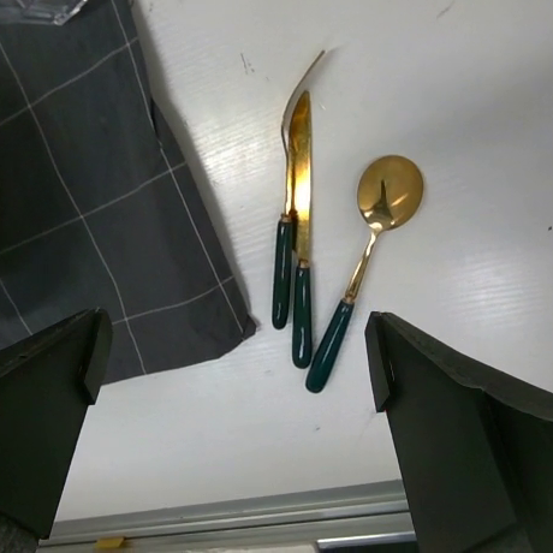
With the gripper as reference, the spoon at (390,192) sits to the right.
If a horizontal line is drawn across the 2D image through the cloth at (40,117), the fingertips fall below it.
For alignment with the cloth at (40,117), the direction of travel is left.
